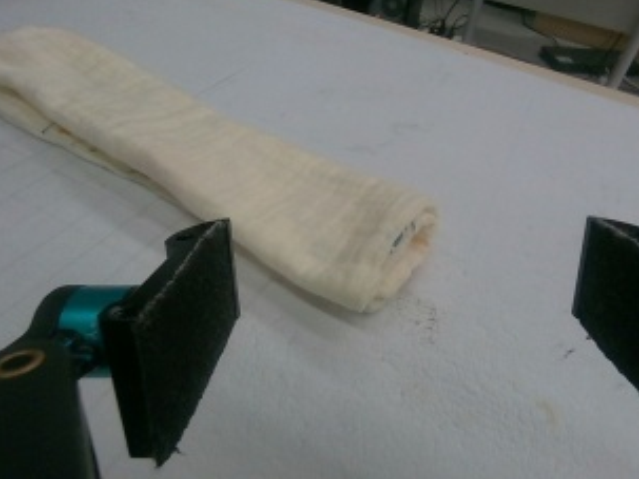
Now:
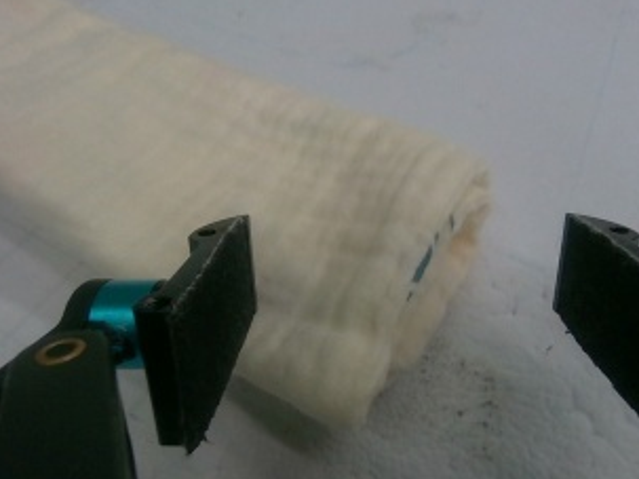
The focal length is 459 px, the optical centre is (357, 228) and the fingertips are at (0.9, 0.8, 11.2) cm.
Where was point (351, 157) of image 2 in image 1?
[362, 194]
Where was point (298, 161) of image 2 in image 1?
[332, 195]
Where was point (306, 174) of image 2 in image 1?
[337, 201]
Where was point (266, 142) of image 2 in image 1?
[311, 186]
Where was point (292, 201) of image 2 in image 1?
[329, 213]
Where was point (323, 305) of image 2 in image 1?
[346, 255]
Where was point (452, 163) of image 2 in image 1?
[415, 197]
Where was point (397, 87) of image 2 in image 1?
[382, 163]
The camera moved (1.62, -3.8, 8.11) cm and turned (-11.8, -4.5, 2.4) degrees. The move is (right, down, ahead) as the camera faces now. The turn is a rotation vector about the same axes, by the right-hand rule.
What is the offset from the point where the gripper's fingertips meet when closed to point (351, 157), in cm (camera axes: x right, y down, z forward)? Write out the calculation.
In image 1: (362, 194)
Lens distortion: small
Without the rotation = (362, 194) rotated by (11.8, 4.5, -2.4) degrees = (396, 95)
Disparity in y = 95 - 157 = -62 px
Pixels from centre = 95 - 228 = -133 px
Depth = (focal length * move down - pixels from centre * move ahead) / disparity = (459 * (-3.8) - (-133) * 8.11) / (-62) = (-1744.2 - (-1078.63)) / (-62) = -665.57 / (-62) = 10.7 cm
Right of the camera = (x - centre x) * depth / focal length = (351 - 357) * 10.7 / 459 = -0.1 cm
Down from the camera = (y - centre y) * depth / focal length = (157 - 228) * 10.7 / 459 = -1.7 cm
Offset = (right, down, depth) - fingertips = (-0.1, -1.7, 10.7) - (0.9, 0.8, 11.2) = (-1.0, -2.5, -0.5) cm
Between the fingers? no
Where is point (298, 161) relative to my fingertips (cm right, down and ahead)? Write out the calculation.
In image 1: (332, 195)
Lens distortion: small
Without the rotation = (332, 195) rotated by (11.8, 4.5, -2.4) degrees = (364, 98)
Disparity in x = 364 - 298 = 66 px
Pixels from centre = 364 - 357 = 7 px
Depth = (focal length * move right - pixels from centre * move ahead) / disparity = (459 * 1.62 - 7 * 8.11) / 66 = (743.58 - 56.77) / 66 = 686.81 / 66 = 10.4 cm
Right of the camera = (x - centre x) * depth / focal length = (298 - 357) * 10.4 / 459 = -1.3 cm
Down from the camera = (y - centre y) * depth / focal length = (161 - 228) * 10.4 / 459 = -1.5 cm
Offset = (right, down, depth) - fingertips = (-1.3, -1.5, 10.4) - (0.9, 0.8, 11.2) = (-2.2, -2.3, -0.8) cm
Between the fingers? no
